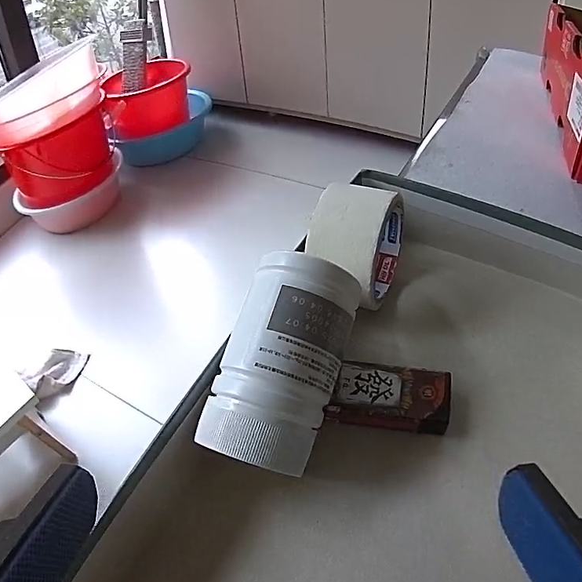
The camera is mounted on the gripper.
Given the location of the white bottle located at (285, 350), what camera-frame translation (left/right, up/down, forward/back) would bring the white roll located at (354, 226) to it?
Left by 2.6 cm / down by 4.7 cm / back by 3.3 cm
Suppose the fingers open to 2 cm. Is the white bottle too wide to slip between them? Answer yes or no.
Yes
